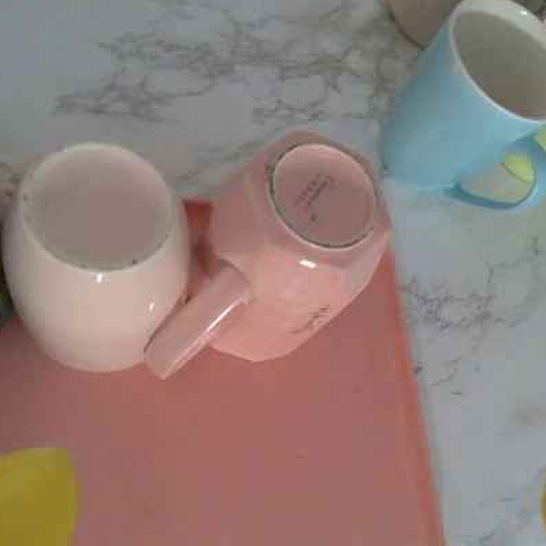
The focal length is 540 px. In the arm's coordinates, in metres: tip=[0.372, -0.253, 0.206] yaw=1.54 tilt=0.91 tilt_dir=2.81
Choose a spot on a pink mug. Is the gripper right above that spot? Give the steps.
Pink mug: pixel (301, 248)
Spot straight below the gripper: (174, 492)
Offset right in the image ≈ 0.025 m
Offset up in the image ≈ 0.086 m
Image right, in the arm's axes = (cos(yaw), sin(yaw)) = (cos(1.54), sin(1.54)) = (0.031, 1.000)
Image up, in the arm's axes = (-sin(yaw), cos(yaw)) = (-1.000, 0.031)
Move = offset right × image right + offset up × image up = 0.025 × (0.031, 1.000) + 0.086 × (-1.000, 0.031) = (-0.085, 0.028) m
Goal = tip + move = (0.372, -0.253) + (-0.085, 0.028) = (0.287, -0.225) m
Distance to move = √((-0.085)² + 0.028²) = 0.089 m
Lined up (within 0.02 m)? 0.089 ≥ 0.02, so no
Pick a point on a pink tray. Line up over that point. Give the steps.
Pink tray: pixel (212, 535)
Spot straight below the gripper: (174, 492)
Offset right in the image ≈ 0.021 m
Offset up in the image ≈ -0.020 m
Image right, in the arm's axes = (cos(yaw), sin(yaw)) = (cos(1.54), sin(1.54)) = (0.031, 1.000)
Image up, in the arm's axes = (-sin(yaw), cos(yaw)) = (-1.000, 0.031)
Move = offset right × image right + offset up × image up = 0.021 × (0.031, 1.000) + (-0.020) × (-1.000, 0.031) = (0.021, 0.020) m
Goal = tip + move = (0.372, -0.253) + (0.021, 0.020) = (0.393, -0.233) m
Distance to move = √(0.021² + 0.020²) = 0.029 m
Lined up already (within 0.02 m)? 0.029 ≥ 0.02, so no
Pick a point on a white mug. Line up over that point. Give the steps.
White mug: pixel (97, 253)
Spot straight below the gripper: (174, 492)
Offset right in the image ≈ -0.045 m
Offset up in the image ≈ 0.075 m
Image right, in the arm's axes = (cos(yaw), sin(yaw)) = (cos(1.54), sin(1.54)) = (0.031, 1.000)
Image up, in the arm's axes = (-sin(yaw), cos(yaw)) = (-1.000, 0.031)
Move = offset right × image right + offset up × image up = -0.045 × (0.031, 1.000) + 0.075 × (-1.000, 0.031) = (-0.076, -0.043) m
Goal = tip + move = (0.372, -0.253) + (-0.076, -0.043) = (0.296, -0.296) m
Distance to move = √((-0.076)² + (-0.043)²) = 0.087 m
Lined up already (within 0.02 m)? 0.087 ≥ 0.02, so no
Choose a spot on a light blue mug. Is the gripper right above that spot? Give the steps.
Light blue mug: pixel (472, 104)
Spot straight below the gripper: (174, 492)
Offset right in the image ≈ 0.125 m
Offset up in the image ≈ 0.196 m
Image right, in the arm's axes = (cos(yaw), sin(yaw)) = (cos(1.54), sin(1.54)) = (0.031, 1.000)
Image up, in the arm's axes = (-sin(yaw), cos(yaw)) = (-1.000, 0.031)
Move = offset right × image right + offset up × image up = 0.125 × (0.031, 1.000) + 0.196 × (-1.000, 0.031) = (-0.192, 0.131) m
Goal = tip + move = (0.372, -0.253) + (-0.192, 0.131) = (0.180, -0.122) m
Distance to move = √((-0.192)² + 0.131²) = 0.232 m
Lined up (within 0.02 m)? 0.232 ≥ 0.02, so no
